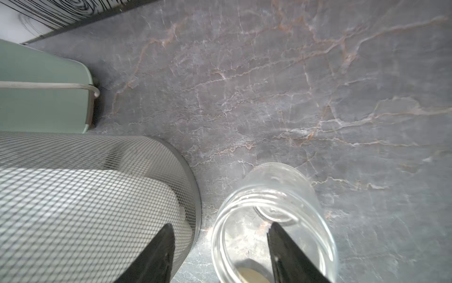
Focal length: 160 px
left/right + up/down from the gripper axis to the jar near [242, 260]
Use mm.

Right: 28 millimetres, down: 149 millimetres.

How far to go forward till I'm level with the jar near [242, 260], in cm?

About 6.5 centimetres.

